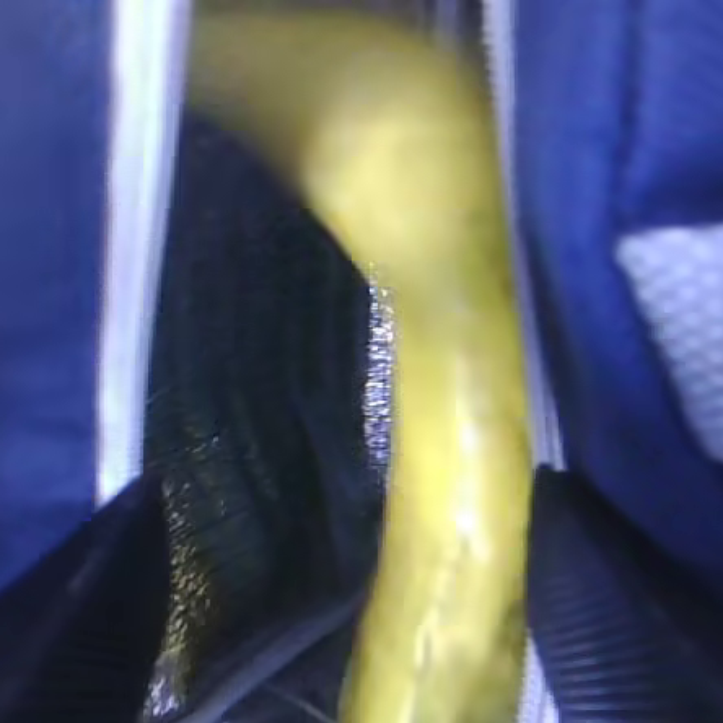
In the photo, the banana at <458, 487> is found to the right of the gripper.
